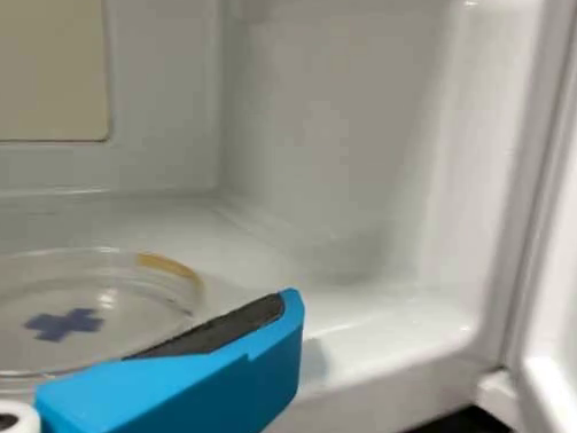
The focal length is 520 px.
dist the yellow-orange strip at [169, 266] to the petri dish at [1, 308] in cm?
6.8 cm
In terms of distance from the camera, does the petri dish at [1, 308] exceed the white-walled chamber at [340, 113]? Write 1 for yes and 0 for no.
0
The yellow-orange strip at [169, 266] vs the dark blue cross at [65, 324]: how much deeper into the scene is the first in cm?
4.7 cm
